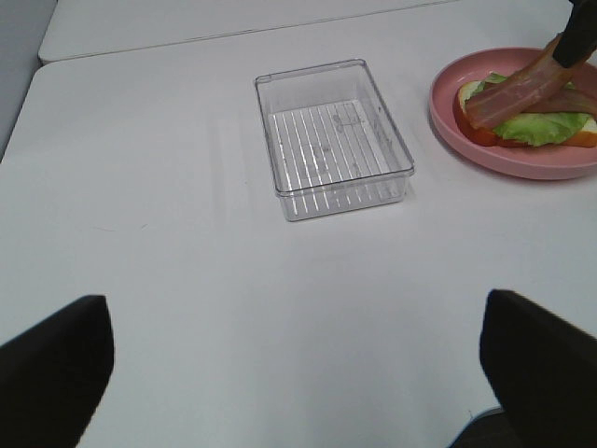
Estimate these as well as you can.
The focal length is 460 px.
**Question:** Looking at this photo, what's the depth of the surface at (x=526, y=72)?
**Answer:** About 48.5 centimetres from the camera.

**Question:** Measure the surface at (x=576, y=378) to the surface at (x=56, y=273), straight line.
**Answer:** Estimated: 45.3 centimetres.

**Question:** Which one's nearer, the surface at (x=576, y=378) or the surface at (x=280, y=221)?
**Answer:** The surface at (x=576, y=378) is in front.

